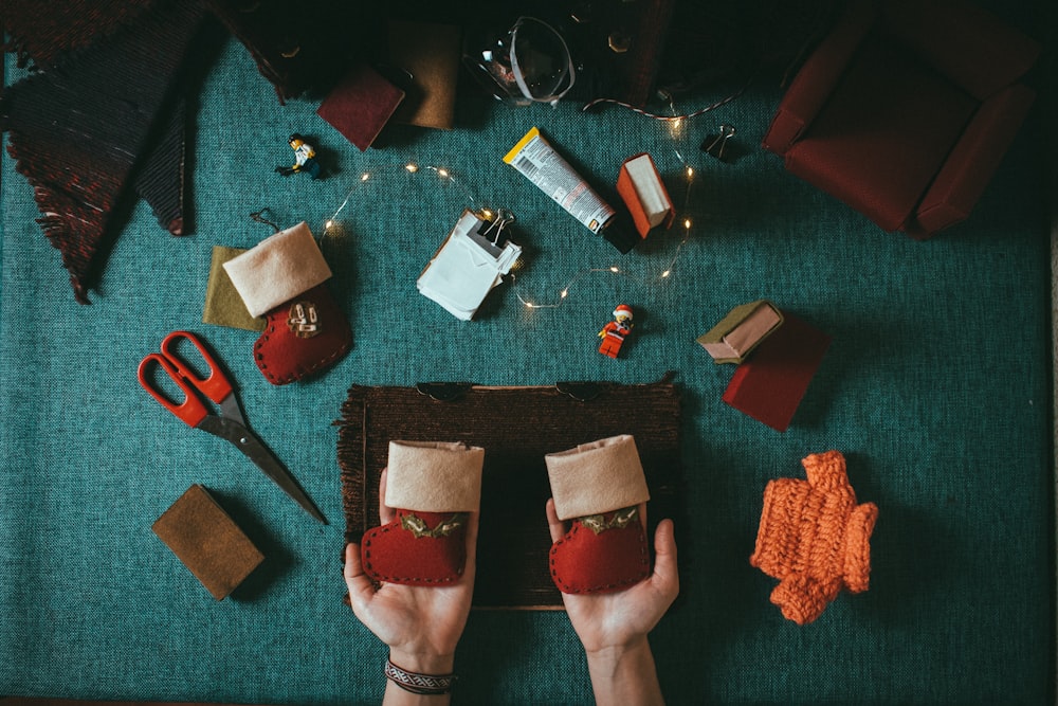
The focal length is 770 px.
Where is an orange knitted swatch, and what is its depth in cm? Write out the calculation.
Pixel: (815, 538)
Edges: (802, 625), (827, 451)
Size in the image = √((827 − 802)² + (625 − 451)²) = 176 px
Real size ≈ 13.2 cm
Distance from the camera = focal length × real size / size in the image = 770 × 13.2 / 176 = 57.8 cm
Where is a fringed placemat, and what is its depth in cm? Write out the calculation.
Pixel: (508, 462)
Edges: (340, 465), (679, 458)
Size in the image = √((679 − 340)² + (465 − 458)²) = 339 px
Real size ≈ 26.8 cm
Distance from the camera = focal length × real size / size in the image = 770 × 26.8 / 339 = 60.9 cm
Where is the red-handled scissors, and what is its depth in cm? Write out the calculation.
Pixel: (212, 420)
Edges: (159, 353), (326, 522)
Size in the image = √((326 − 159)² + (522 − 353)²) = 238 px
Real size ≈ 18.9 cm
Distance from the camera = focal length × real size / size in the image = 770 × 18.9 / 238 = 61.1 cm
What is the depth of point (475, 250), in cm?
61.2
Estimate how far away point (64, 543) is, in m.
0.62
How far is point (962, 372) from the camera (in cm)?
61.5
